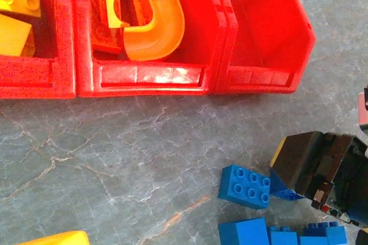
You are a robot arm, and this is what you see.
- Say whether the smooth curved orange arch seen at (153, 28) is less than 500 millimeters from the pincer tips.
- yep
